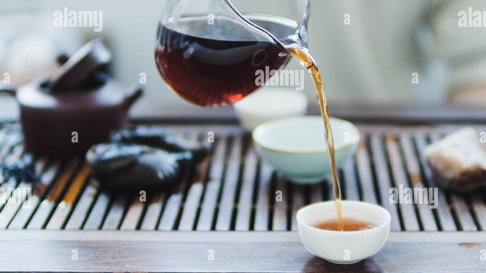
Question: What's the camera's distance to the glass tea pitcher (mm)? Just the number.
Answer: 607

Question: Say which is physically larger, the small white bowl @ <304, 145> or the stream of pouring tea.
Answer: stream of pouring tea

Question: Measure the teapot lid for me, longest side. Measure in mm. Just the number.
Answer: 58

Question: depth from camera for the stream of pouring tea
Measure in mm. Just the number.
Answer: 642

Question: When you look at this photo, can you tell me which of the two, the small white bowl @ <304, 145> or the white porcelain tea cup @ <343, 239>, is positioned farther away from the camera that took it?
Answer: small white bowl

